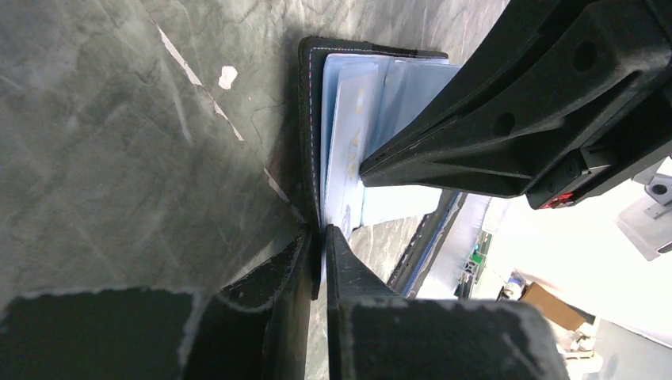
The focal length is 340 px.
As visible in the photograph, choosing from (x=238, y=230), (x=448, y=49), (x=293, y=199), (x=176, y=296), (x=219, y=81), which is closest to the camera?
(x=176, y=296)

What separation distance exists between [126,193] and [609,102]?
0.453 ft

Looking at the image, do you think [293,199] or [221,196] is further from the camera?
[293,199]

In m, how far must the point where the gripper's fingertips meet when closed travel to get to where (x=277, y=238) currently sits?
0.020

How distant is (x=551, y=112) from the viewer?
4.12 inches

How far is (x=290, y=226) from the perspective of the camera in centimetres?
15.7

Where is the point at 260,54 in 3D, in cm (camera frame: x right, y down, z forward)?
(-2.4, -4.4, 10.9)

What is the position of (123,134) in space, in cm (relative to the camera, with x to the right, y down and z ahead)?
(-5.2, -1.4, 8.4)

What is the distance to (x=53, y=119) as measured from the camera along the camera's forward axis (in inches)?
2.80

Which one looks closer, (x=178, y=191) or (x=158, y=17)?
(x=158, y=17)

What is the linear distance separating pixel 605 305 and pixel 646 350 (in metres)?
0.321

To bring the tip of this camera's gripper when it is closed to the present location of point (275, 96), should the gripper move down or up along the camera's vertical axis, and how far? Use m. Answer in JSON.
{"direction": "up", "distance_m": 0.051}

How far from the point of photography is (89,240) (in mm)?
86

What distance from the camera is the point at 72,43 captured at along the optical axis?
6.9 cm

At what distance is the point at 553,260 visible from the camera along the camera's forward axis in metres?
1.887

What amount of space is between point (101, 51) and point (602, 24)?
4.77 inches

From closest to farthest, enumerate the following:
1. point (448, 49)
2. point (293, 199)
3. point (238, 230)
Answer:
point (238, 230) < point (293, 199) < point (448, 49)

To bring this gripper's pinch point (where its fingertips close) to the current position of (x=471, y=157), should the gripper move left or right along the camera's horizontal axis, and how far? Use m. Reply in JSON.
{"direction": "right", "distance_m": 0.068}

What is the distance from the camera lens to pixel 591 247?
1.587 metres

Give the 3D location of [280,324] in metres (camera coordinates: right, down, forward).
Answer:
(-0.010, 0.024, 0.061)

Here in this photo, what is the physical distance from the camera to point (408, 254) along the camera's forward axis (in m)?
0.342

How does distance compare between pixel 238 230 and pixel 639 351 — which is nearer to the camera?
pixel 238 230

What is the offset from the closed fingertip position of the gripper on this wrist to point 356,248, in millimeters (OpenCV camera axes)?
(20, 21, 80)

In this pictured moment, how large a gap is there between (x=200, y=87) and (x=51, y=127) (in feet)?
0.120

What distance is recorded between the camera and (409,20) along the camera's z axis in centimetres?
18.1

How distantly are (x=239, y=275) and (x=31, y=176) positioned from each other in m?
0.081

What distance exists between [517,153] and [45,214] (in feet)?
0.548
